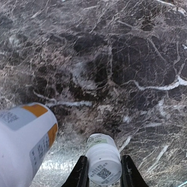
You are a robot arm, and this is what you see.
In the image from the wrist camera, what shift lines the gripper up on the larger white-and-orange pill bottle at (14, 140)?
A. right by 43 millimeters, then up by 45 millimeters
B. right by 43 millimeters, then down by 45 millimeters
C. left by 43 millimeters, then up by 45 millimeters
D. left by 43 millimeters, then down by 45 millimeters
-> C.
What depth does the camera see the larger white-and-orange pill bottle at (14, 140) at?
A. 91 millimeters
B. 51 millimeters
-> B.
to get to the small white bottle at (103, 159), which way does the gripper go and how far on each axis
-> left by 1 millimeter, then up by 13 millimeters, then back by 8 millimeters
